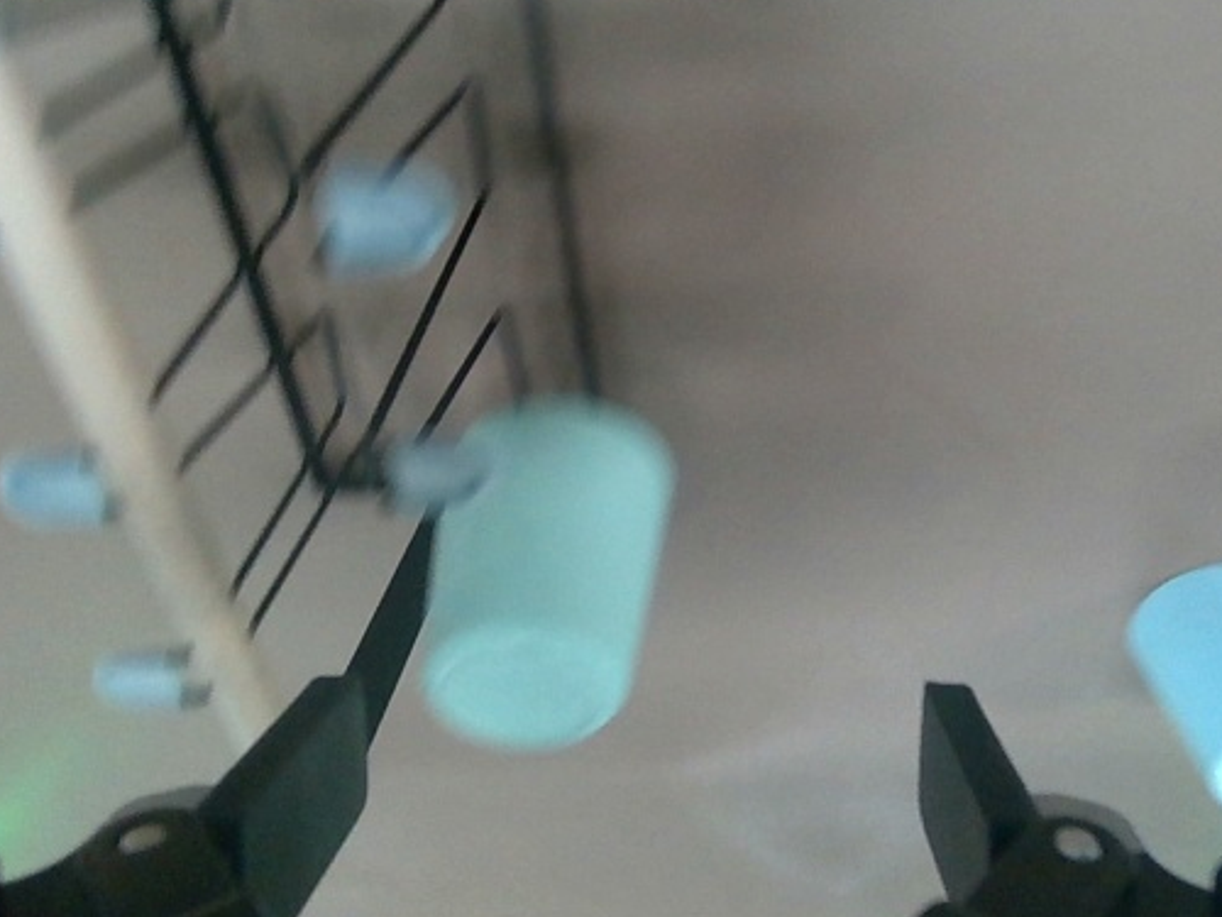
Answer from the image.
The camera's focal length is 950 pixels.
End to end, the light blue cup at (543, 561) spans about 11.3 cm.
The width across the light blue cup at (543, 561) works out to 6.5 cm.
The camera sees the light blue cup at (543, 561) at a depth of 26.8 cm.
